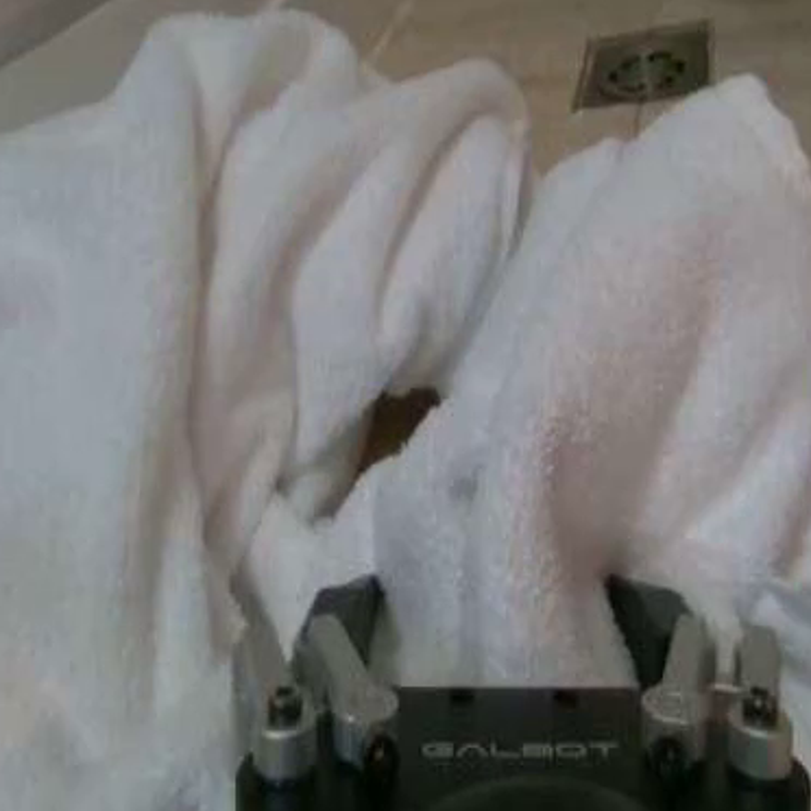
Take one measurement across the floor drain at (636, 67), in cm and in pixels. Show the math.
Actual size ≈ 9.7 cm
Edges: (580, 77), (709, 55)
Apparent size = √((709 - 580)² + (77 - 55)²) = 131 px
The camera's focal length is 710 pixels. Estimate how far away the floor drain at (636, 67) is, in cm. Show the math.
Distance = focal length · actual size / apparent size = 710 · 9.7 / 131 = 52.6 cm
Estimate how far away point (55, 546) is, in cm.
24.8
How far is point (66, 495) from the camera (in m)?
0.253
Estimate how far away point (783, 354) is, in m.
0.230
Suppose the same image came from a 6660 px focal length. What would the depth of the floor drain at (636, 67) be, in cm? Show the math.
Distance = focal length · actual size / apparent size = 6660 · 9.7 / 131 = 493.1 cm
